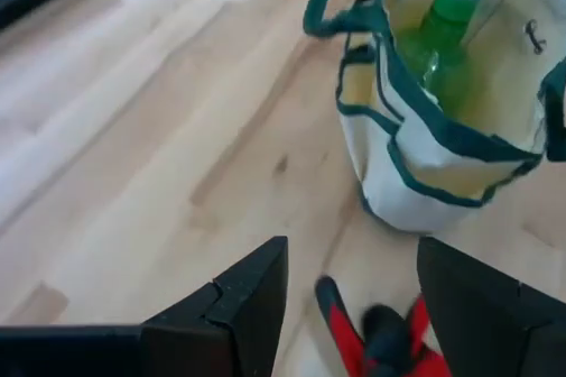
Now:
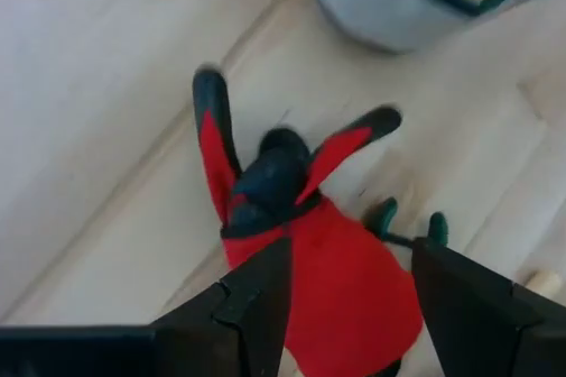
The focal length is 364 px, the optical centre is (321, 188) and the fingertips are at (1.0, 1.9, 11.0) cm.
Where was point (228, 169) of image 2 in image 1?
[358, 339]
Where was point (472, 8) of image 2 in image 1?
[477, 203]
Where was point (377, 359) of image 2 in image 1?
out of view
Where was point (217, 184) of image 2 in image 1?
[351, 356]
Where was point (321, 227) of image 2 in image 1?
[433, 370]
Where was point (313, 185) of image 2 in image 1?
[418, 341]
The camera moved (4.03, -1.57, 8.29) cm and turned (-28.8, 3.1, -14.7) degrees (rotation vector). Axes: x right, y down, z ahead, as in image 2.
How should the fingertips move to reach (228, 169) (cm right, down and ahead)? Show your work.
Match in image 1: (358, 339)
Lens distortion: small
Corrected for the turn = (358, 339) rotated by (28.8, -3.1, 14.7) degrees = (322, 151)
Shift in x = 322 - 228 = 94 px
Pixels from centre = 322 - 321 = 1 px
Depth = (focal length * move right - pixels from centre * move ahead) / shift = (364 * 4.03 - 1 * 8.29) / 94 = (1466.92 - 8.29) / 94 = 1458.63 / 94 = 15.5 cm
Right of the camera = (x - centre x) * depth / focal length = (228 - 321) * 15.5 / 364 = -4.0 cm
Down from the camera = (y - centre y) * depth / focal length = (169 - 188) * 15.5 / 364 = -0.8 cm
From the fingertips = (right, down, depth) - fingertips = (-4.0, -0.8, 15.5) - (1.0, 1.9, 11.0) = (-5.0, -2.7, 4.5) cm
Is that point where the fingertips would close? no
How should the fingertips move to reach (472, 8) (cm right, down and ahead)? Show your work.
Match in image 1: (477, 203)
Lens distortion: small
Corrected for the turn = (477, 203) rotated by (28.8, -3.1, 14.7) degrees = (481, 53)
Shift in y = 53 - 8 = 45 px
Pixels from centre = 53 - 188 = -135 px
Depth = (focal length * move down - pixels from centre * move ahead) / shift = (364 * (-1.57) - (-135) * 8.29) / 45 = (-571.48 - (-1119.15)) / 45 = 547.67 / 45 = 12.2 cm
Right of the camera = (x - centre x) * depth / focal length = (472 - 321) * 12.2 / 364 = 5.1 cm
Down from the camera = (y - centre y) * depth / focal length = (8 - 188) * 12.2 / 364 = -6.0 cm
From the fingertips = (right, down, depth) - fingertips = (5.1, -6.0, 12.2) - (1.0, 1.9, 11.0) = (4.1, -7.9, 1.2) cm
Is that point where the fingertips would close? no
